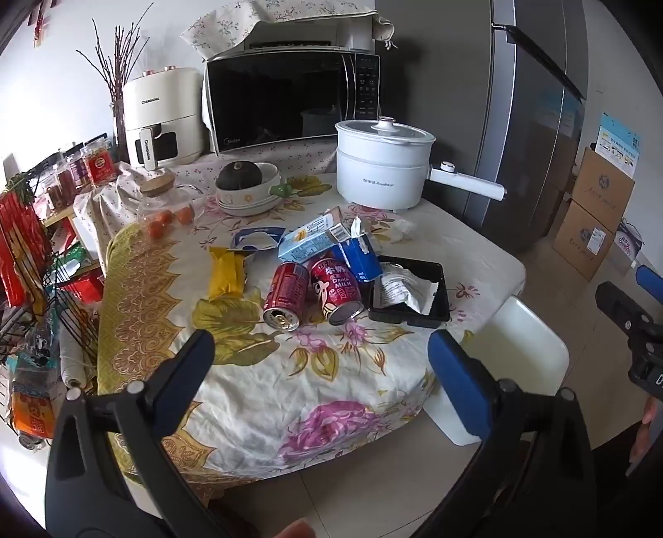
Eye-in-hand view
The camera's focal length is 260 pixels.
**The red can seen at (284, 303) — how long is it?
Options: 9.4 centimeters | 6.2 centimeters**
9.4 centimeters

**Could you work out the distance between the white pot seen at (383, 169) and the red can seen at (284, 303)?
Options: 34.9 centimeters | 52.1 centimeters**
34.9 centimeters

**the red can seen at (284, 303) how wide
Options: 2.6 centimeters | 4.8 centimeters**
4.8 centimeters

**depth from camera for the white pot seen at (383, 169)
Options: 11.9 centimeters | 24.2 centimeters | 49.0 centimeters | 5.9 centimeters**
49.0 centimeters

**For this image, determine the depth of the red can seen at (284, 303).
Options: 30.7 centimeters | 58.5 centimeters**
30.7 centimeters

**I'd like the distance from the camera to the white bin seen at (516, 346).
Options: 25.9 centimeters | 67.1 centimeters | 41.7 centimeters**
41.7 centimeters

